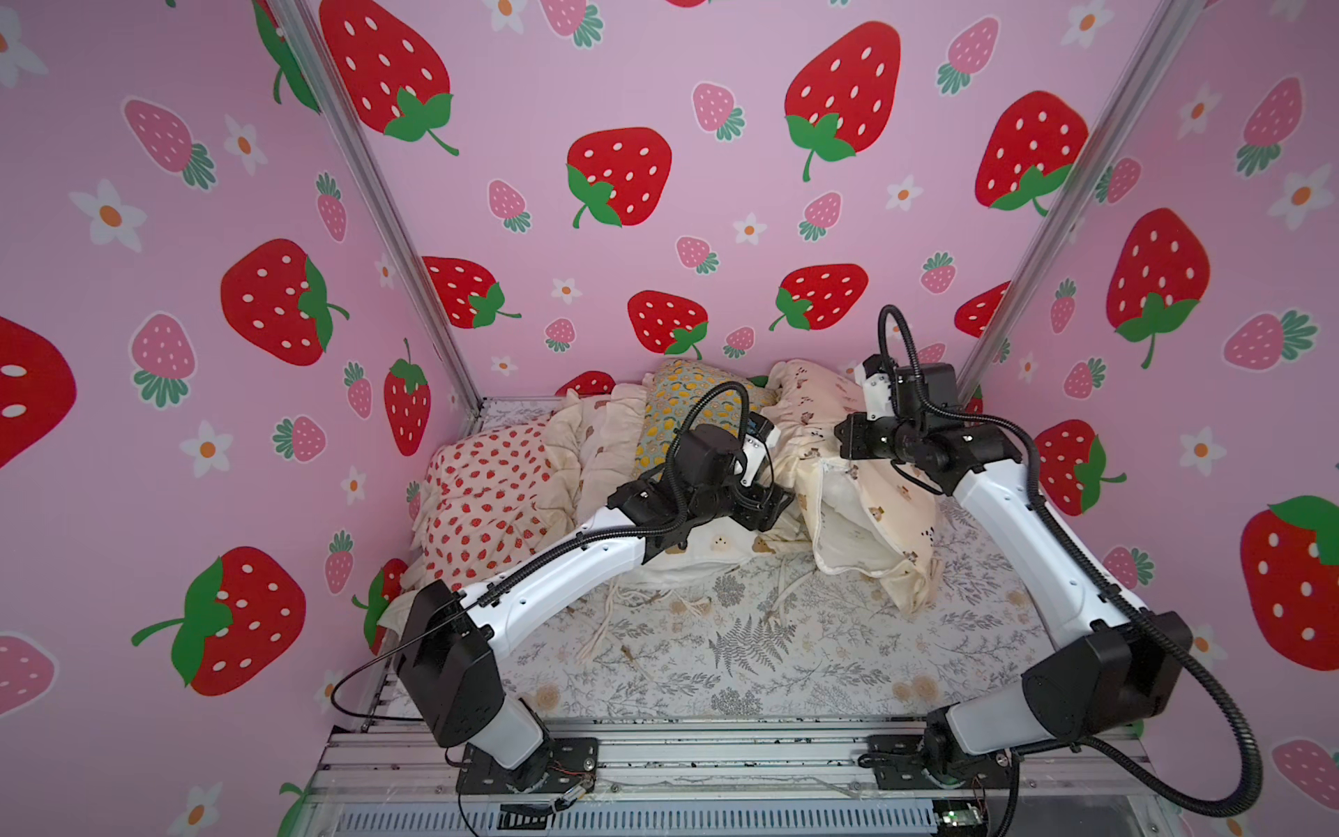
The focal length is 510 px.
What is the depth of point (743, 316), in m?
1.119
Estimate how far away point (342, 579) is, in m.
0.808
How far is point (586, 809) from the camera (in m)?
0.721
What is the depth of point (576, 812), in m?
0.720
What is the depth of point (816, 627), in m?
0.893
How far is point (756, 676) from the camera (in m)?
0.841
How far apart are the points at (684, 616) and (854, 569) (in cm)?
30.5
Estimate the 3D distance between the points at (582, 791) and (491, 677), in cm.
40.0
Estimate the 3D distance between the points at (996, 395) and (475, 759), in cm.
123.5
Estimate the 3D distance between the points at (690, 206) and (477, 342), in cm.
55.4
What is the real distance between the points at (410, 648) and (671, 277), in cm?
81.6
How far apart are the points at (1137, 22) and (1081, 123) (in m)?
0.127
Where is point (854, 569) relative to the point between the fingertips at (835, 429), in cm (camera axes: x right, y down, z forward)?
3.6, 22.8, 1.5
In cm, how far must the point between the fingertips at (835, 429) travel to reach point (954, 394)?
23.3
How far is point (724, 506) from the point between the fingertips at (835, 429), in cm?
27.5
